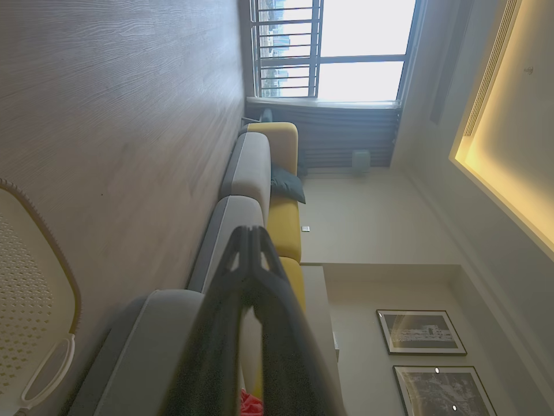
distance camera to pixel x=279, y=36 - 11.0 ft
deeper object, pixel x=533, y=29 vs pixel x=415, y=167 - pixel x=415, y=167
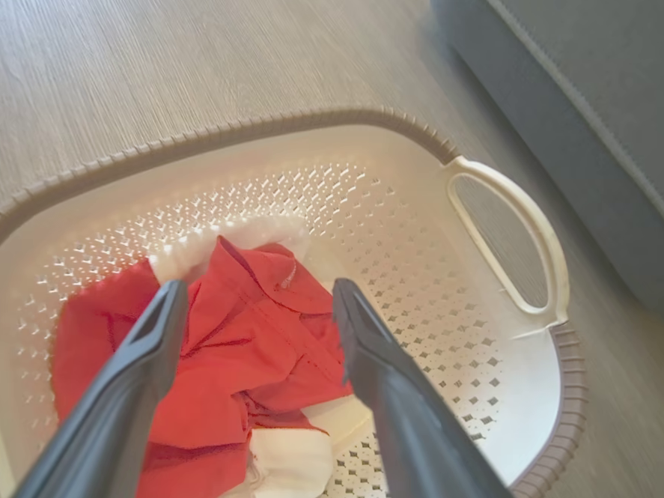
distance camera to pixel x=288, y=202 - 0.9 ft
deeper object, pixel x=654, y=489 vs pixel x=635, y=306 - pixel x=635, y=306
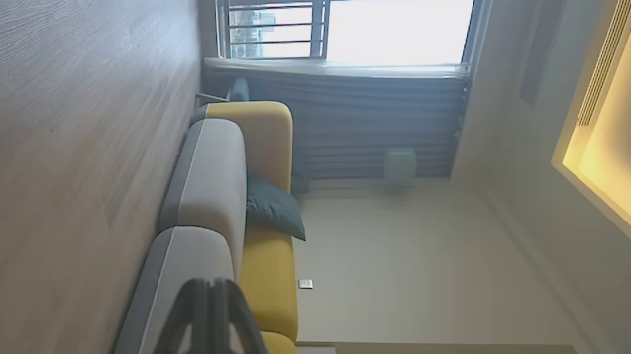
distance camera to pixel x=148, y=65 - 6.5 ft
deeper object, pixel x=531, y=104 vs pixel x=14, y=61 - pixel x=531, y=104
